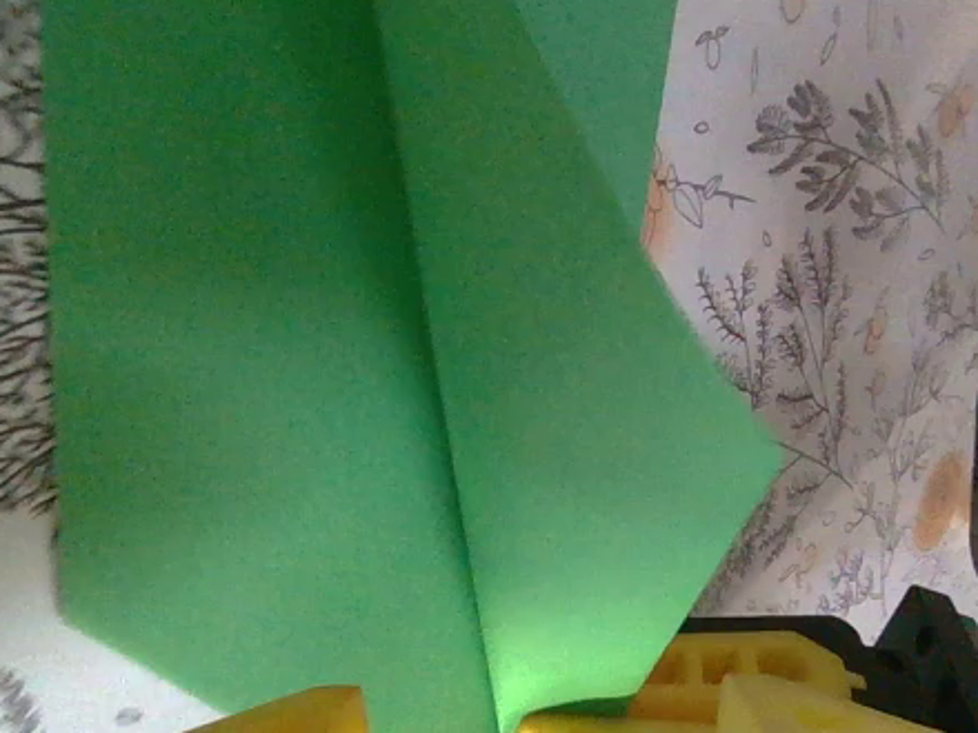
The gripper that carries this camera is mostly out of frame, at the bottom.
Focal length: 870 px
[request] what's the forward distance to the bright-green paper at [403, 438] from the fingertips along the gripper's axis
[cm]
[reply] 4.6 cm or so.
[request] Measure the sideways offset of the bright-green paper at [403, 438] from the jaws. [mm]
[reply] Roughly 21 mm left for the bright-green paper at [403, 438].
